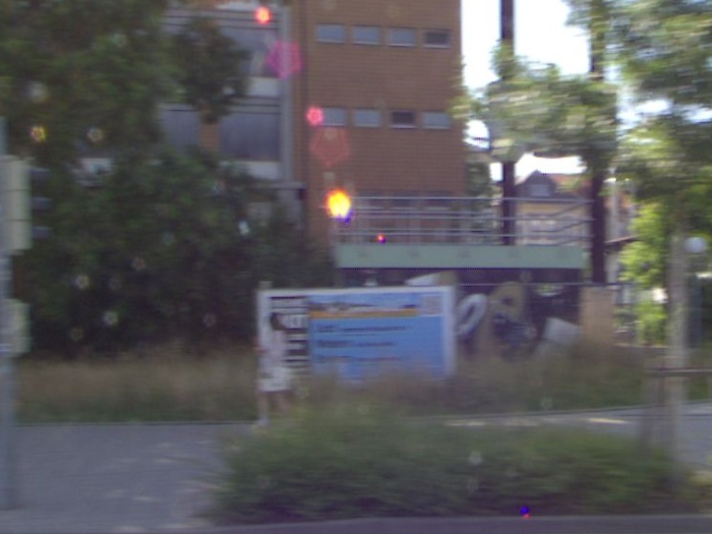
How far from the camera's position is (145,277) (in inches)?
1009

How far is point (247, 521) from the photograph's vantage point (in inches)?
329

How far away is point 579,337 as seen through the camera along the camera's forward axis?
18239 millimetres

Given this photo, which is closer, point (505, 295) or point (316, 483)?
point (316, 483)

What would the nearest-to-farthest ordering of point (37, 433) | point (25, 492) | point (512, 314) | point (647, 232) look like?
point (25, 492)
point (37, 433)
point (512, 314)
point (647, 232)

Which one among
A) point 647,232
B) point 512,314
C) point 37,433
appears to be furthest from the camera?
point 647,232

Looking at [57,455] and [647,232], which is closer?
[57,455]

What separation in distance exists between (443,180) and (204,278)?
916 inches

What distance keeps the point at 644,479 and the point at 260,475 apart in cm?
318

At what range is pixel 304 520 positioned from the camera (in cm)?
831

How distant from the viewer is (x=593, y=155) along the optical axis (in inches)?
331

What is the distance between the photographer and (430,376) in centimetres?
1615

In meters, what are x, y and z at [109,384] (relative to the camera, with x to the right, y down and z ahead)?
(-4.15, 1.94, 17.23)

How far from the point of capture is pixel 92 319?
88.1 feet

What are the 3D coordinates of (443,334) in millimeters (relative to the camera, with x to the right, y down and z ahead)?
(1564, 1137, 17563)

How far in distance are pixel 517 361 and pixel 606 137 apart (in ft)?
29.2

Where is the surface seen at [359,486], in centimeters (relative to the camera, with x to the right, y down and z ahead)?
(4, 174, 817)

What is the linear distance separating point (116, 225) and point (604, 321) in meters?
9.51

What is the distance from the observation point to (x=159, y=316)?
82.4 ft

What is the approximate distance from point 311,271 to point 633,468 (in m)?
20.3

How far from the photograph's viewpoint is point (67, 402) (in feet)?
53.6

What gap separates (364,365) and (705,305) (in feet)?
95.4

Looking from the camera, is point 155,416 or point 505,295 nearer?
point 155,416
